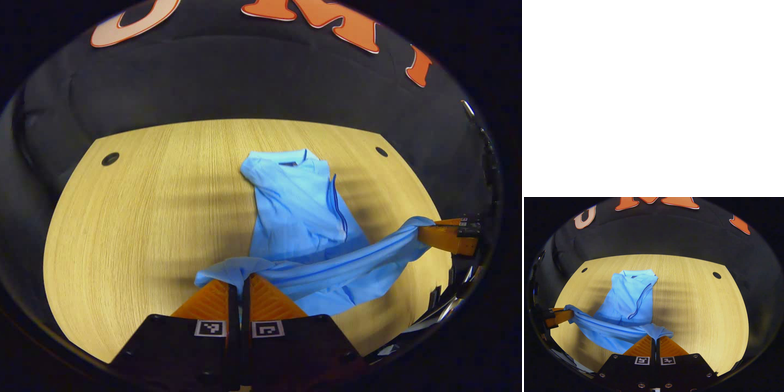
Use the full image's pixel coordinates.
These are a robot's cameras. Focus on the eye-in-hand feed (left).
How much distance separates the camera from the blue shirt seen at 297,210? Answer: 0.276m.
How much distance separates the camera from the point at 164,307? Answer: 0.154m.
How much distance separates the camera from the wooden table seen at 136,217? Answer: 0.228m.
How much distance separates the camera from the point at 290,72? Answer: 0.344m.
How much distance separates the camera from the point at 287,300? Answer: 0.096m.
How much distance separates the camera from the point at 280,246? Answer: 0.237m.
